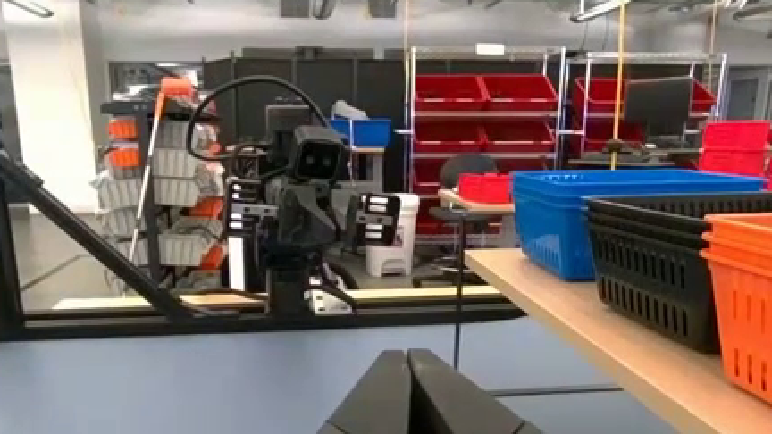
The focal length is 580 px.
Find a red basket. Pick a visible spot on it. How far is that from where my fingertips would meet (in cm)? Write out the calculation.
Where the fingertips would meet: pixel (403, 371), depth ~ 10.9 cm
Red basket: pixel (517, 91), depth ~ 402.0 cm
Ahead = object depth - fingertip depth = 402.0 - 10.9 = 391.1 cm
Right of the fingertips ~ 117.6 cm
Down from the fingertips ~ -127.9 cm
Total distance = sqrt(ahead**2 + right**2 + down**2) = sqrt(391.1**2 + 117.6**2 + (-127.9)**2) = 428.0 cm
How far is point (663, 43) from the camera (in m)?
4.810
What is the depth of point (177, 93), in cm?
283.1
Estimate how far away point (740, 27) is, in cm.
475.5
